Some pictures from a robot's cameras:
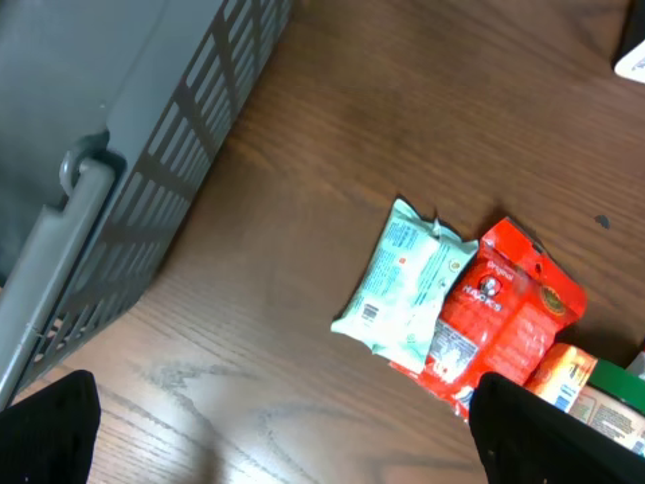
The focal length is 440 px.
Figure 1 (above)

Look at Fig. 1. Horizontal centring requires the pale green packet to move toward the left.
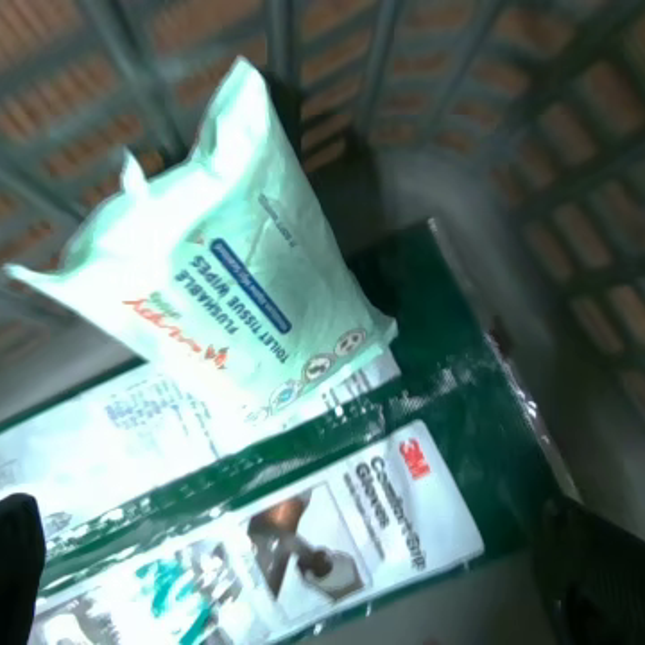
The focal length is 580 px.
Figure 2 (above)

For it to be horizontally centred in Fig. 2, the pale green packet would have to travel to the right.
